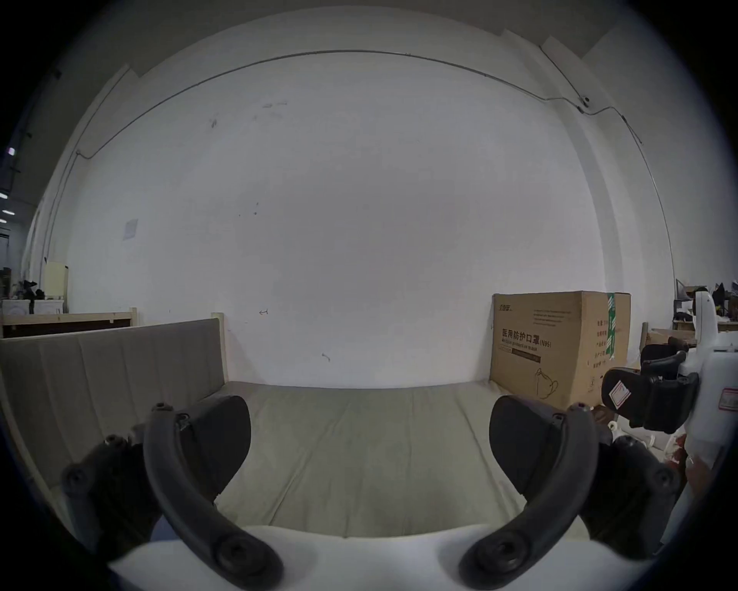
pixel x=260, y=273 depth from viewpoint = 1.070m.
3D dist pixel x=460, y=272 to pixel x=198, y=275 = 1.516m.
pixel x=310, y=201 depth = 1.090m.
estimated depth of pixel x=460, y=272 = 1.122m.
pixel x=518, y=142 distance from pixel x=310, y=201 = 1.603m.
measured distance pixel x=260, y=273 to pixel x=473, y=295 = 1.166m.
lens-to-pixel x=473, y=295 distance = 1.124m.
